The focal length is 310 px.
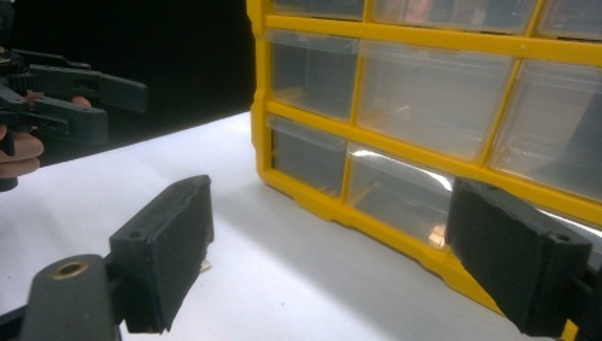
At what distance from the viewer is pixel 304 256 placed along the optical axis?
1.040 ft

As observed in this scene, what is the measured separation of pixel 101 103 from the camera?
271 millimetres

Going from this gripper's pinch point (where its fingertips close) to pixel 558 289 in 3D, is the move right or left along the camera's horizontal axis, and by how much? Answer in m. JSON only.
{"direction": "right", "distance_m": 0.046}

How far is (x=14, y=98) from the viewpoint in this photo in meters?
0.19

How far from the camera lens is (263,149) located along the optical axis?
40.2 centimetres

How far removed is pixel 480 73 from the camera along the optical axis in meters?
0.21

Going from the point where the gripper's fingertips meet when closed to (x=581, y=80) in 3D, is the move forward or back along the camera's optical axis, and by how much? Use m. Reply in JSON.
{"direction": "forward", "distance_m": 0.067}

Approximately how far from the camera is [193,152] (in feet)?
1.67

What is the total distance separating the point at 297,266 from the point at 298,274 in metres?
0.01

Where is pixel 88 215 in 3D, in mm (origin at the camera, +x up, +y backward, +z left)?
(-53, -362, 250)

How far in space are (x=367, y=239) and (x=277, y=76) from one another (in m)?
0.21

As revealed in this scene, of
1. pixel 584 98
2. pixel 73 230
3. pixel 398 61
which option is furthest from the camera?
pixel 73 230

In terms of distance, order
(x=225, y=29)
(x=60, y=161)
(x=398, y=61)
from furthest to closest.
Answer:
1. (x=225, y=29)
2. (x=60, y=161)
3. (x=398, y=61)

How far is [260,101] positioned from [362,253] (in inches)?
8.33

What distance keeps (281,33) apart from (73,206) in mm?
324

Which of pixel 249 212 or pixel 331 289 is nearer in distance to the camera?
pixel 331 289

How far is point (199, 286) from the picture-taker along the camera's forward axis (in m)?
0.28

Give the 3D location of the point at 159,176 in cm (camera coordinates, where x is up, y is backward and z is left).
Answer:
(-0.9, -44.2, 20.2)

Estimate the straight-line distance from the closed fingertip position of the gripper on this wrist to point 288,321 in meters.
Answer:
0.18

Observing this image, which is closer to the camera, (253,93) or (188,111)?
(188,111)

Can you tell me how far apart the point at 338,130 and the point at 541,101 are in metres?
0.17

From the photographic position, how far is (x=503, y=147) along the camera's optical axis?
0.751ft

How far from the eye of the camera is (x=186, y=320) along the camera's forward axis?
0.25m

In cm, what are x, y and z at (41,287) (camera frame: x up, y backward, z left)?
(-2.1, -5.4, 4.6)

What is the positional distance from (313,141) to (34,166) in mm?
265

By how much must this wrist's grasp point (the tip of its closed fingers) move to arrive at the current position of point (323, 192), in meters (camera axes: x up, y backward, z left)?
(-0.020, -0.263, -0.018)
